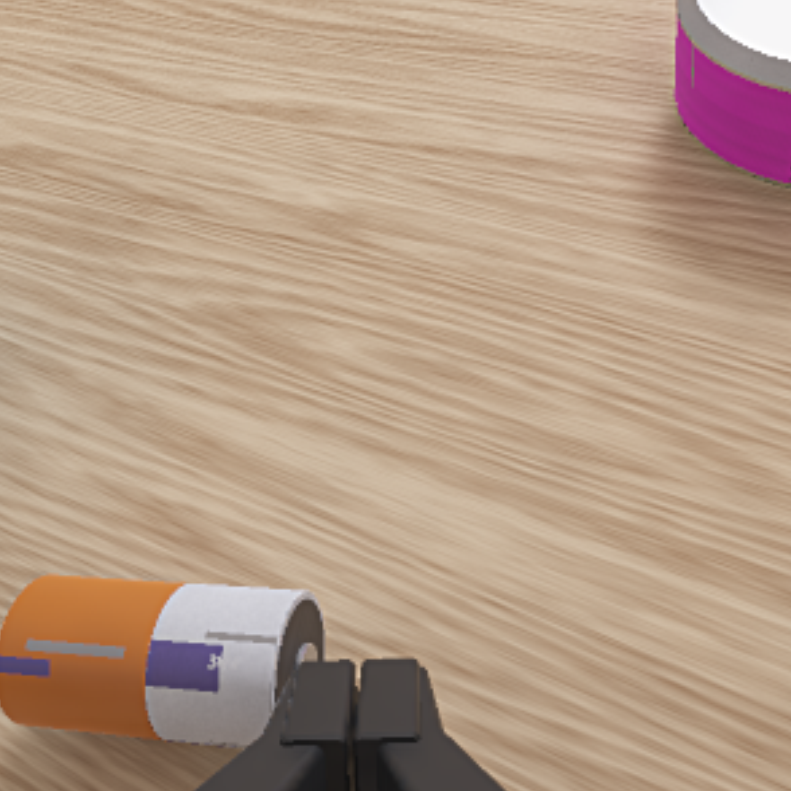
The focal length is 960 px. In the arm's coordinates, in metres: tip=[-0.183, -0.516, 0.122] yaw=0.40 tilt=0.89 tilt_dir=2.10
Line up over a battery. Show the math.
Battery: at (154, 657)
Where the gripper would land, going straight down: (393, 770)
Offset right in the picture ≈ -0.034 m
Offset up in the picture ≈ 0.012 m
Picture right, in the arm's axes = (cos(yaw), sin(yaw)) = (cos(0.40), sin(0.40)) = (0.921, 0.389)
Picture up, in the arm's axes = (-sin(yaw), cos(yaw)) = (-0.389, 0.921)
Move = offset right · picture right + offset up · picture up = -0.034 · (0.921, 0.389) + 0.012 · (-0.389, 0.921) = (-0.036, -0.002) m
New position = tip + move = (-0.183, -0.516) + (-0.036, -0.002) = (-0.219, -0.518) m
Length of the move = √((-0.036)² + (-0.002)²) = 0.036 m
Lined up already (within 0.02 m)? 0.036 ≥ 0.02, so no
